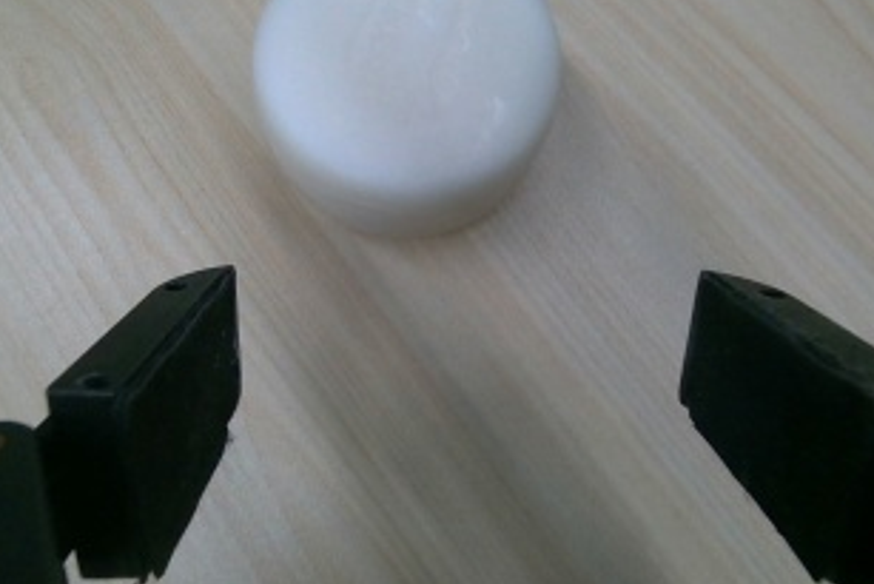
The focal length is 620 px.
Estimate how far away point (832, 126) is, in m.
0.161
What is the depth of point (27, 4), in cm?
16.3
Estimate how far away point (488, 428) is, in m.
0.148
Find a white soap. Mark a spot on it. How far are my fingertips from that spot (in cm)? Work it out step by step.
Where the fingertips would meet: at (449, 292), depth ≈ 11.2 cm
White soap: at (408, 49), depth ≈ 12.3 cm
Forward = object depth - fingertip depth = 12.3 - 11.2 = 1.1 cm
Right of the fingertips ≈ -0.7 cm
Down from the fingertips ≈ -4.7 cm
Total distance = √(forward² + right² + down²) = √(1.1² + (-0.7)² + (-4.7)²) = 4.9 cm
